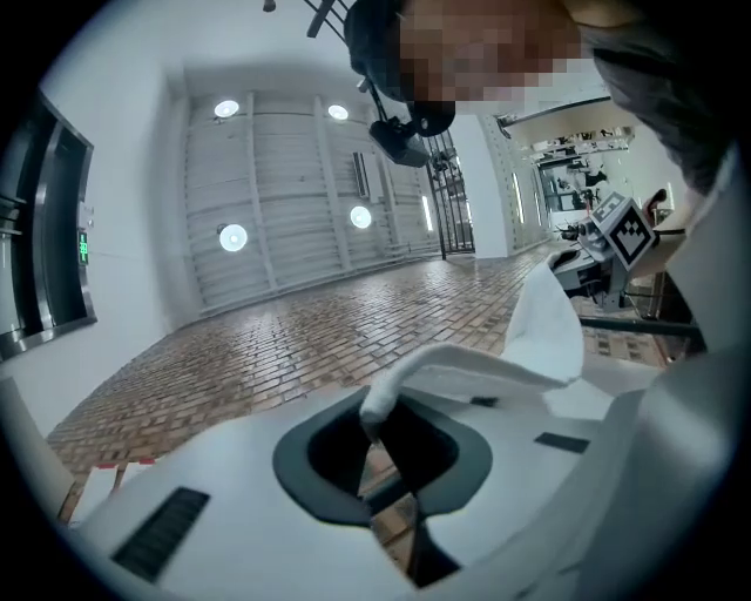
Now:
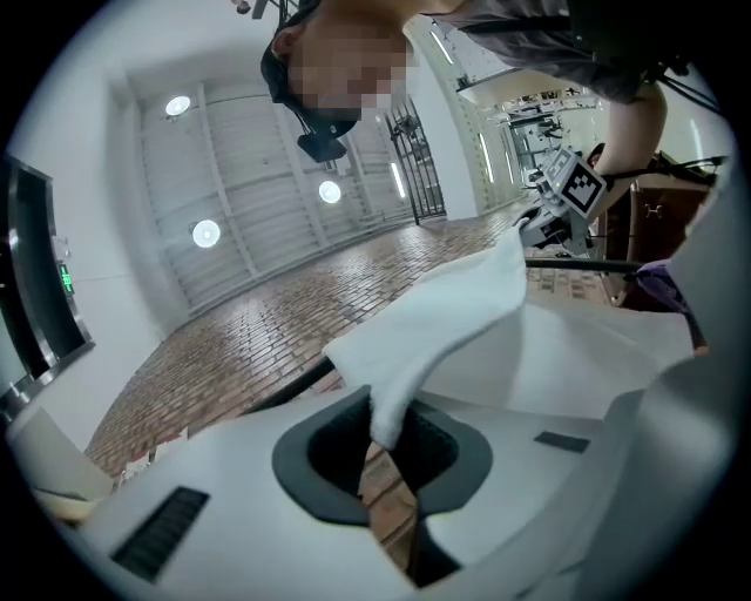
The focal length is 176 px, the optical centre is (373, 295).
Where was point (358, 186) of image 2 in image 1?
[388, 215]
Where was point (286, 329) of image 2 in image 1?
[300, 359]
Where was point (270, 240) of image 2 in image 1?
[295, 255]
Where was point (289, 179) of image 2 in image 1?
[322, 199]
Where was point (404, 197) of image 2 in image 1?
[431, 231]
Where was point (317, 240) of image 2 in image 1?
[341, 262]
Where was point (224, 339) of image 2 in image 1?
[228, 353]
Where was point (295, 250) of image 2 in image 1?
[318, 269]
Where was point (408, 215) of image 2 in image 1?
[434, 249]
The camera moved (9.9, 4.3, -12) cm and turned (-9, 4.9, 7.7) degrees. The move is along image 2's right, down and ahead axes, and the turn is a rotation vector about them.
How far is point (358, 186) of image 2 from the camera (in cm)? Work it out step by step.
Same point in image 1: (388, 215)
Lens distortion: too large to triangulate
Depth by eye ≈ 489.3 cm
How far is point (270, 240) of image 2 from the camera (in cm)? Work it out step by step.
Same point in image 1: (295, 255)
Lens distortion: too large to triangulate
Depth by eye ≈ 366.5 cm
